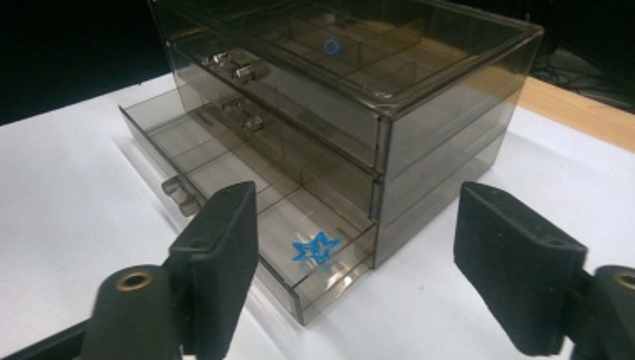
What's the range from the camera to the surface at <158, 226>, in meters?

Around 0.244 meters.

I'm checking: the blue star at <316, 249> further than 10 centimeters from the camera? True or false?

True.

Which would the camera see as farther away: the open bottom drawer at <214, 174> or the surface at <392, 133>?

The more distant is the open bottom drawer at <214, 174>.

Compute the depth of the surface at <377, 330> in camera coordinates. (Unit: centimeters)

Depth: 18.7 centimeters.

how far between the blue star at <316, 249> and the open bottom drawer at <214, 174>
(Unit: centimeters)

I'd say 10.7 centimeters.

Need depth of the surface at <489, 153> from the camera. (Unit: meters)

The camera is 0.254 meters from the surface at <489, 153>.

